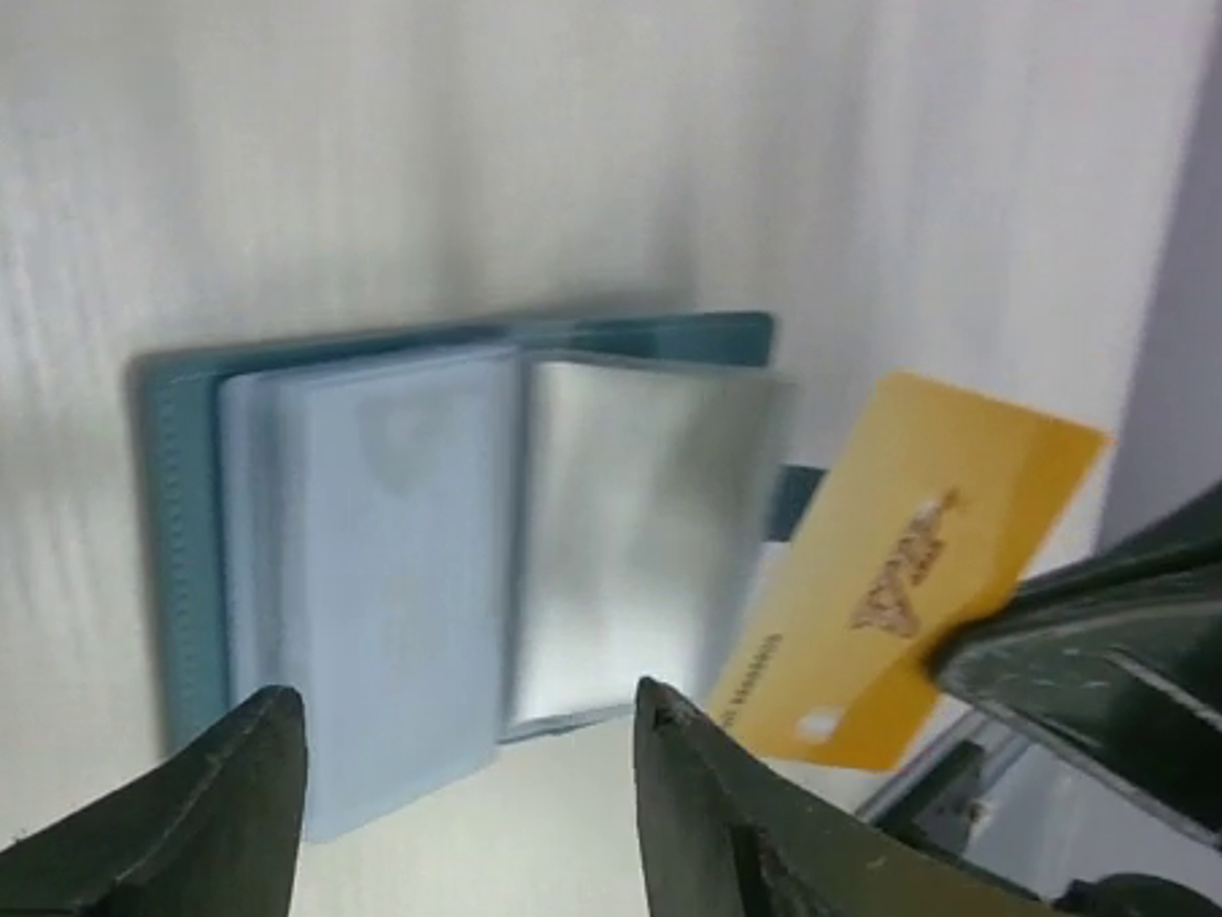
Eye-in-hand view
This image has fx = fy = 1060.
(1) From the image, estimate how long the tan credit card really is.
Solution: 8 centimetres
